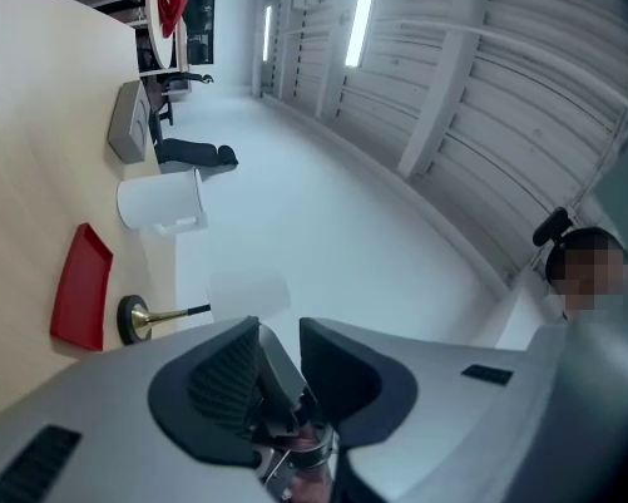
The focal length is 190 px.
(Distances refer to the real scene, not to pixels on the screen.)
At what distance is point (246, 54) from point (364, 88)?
13.297 feet

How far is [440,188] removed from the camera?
1.837 m

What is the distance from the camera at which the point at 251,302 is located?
0.425m

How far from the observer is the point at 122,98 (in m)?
0.272

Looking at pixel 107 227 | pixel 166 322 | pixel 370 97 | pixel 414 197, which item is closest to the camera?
pixel 107 227

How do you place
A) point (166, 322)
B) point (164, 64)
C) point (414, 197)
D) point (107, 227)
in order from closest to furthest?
point (107, 227), point (166, 322), point (164, 64), point (414, 197)

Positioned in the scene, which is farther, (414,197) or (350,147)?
(350,147)

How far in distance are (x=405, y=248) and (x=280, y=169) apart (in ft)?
4.211

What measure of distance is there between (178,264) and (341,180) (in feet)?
5.111

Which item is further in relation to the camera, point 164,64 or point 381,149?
point 381,149

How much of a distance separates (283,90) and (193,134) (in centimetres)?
289.4

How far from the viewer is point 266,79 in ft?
12.719

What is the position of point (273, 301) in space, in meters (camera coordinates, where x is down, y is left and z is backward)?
(0.122, 0.093, -0.451)

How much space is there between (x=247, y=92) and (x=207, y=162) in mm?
4798

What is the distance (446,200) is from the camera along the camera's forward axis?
1746 mm

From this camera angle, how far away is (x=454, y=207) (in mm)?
1686

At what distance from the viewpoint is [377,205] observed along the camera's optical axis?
64.48 inches

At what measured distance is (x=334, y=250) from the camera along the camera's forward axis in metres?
1.204

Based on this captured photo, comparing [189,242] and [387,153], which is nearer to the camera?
[189,242]

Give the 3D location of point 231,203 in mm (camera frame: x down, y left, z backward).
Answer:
(-340, 597, -1263)

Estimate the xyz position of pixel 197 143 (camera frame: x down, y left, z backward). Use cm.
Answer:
(-105.7, 113.4, -146.3)

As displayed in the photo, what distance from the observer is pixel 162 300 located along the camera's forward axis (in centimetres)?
58.8

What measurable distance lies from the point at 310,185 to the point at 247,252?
898 millimetres
